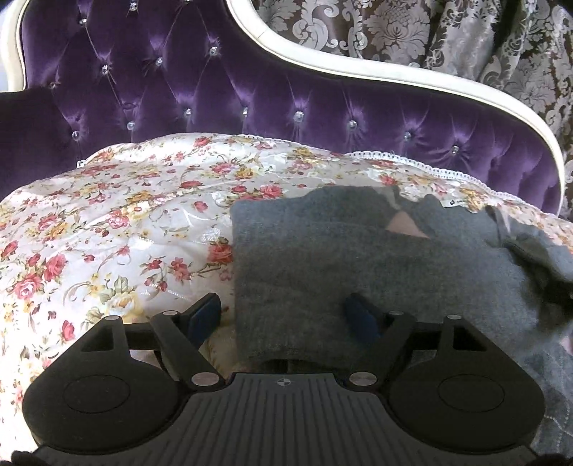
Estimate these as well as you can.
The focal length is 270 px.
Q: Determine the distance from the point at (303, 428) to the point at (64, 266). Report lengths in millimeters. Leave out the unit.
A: 191
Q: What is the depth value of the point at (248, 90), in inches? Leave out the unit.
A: 15.0
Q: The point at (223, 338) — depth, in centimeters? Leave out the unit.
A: 12.6
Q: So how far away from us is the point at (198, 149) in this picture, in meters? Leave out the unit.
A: 0.312
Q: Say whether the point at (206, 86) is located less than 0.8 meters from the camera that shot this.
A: yes
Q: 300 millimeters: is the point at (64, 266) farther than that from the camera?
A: no
